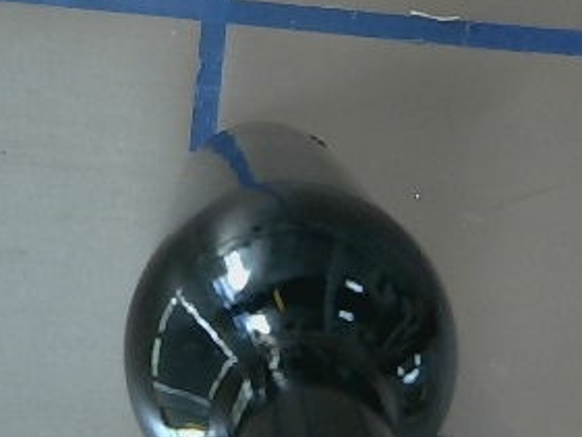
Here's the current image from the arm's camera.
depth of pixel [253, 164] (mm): 277
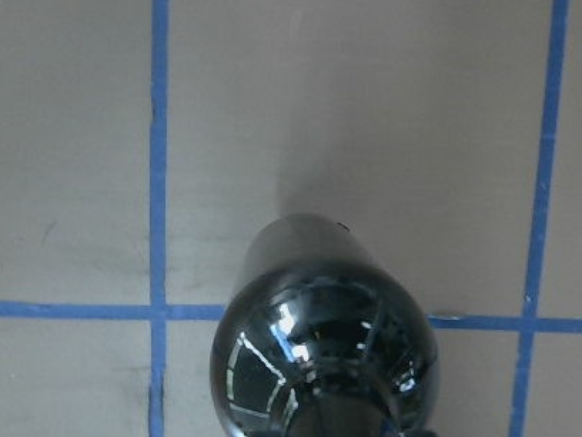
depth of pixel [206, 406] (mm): 437
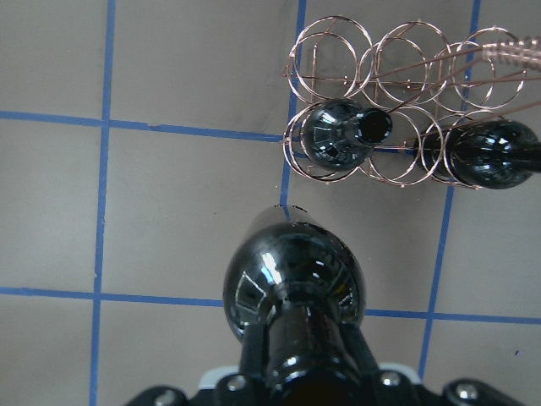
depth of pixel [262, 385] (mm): 116
